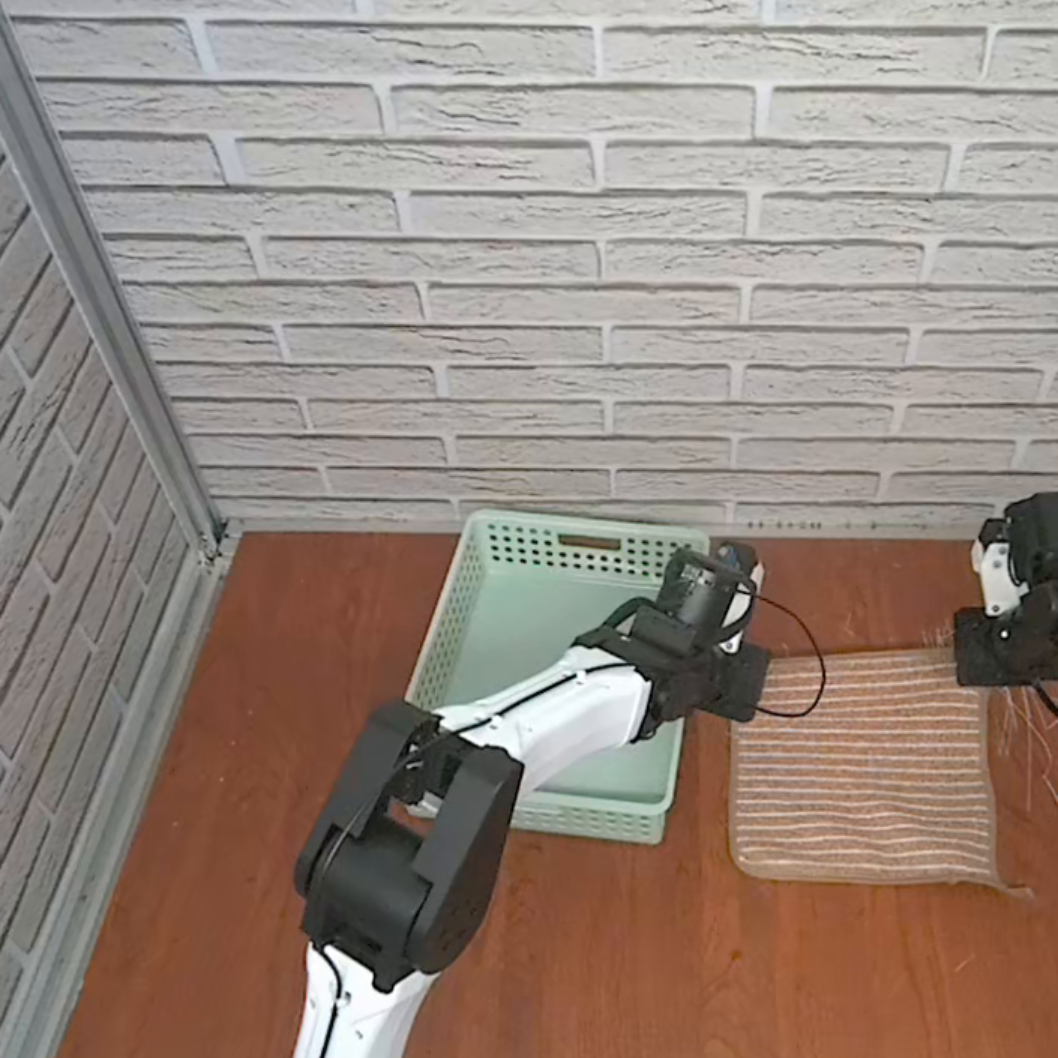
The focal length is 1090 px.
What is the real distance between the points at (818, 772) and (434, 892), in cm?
52.9
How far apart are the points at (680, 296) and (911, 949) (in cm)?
63.5
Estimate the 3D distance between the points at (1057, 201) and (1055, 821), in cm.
55.9
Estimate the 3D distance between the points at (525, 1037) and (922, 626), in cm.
57.8
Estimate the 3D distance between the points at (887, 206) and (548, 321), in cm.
33.6
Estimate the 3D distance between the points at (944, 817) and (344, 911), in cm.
59.3
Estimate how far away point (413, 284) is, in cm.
103.2
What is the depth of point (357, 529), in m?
1.248
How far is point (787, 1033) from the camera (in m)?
0.885
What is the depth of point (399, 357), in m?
1.095
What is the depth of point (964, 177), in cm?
95.0
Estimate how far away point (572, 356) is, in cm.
109.5
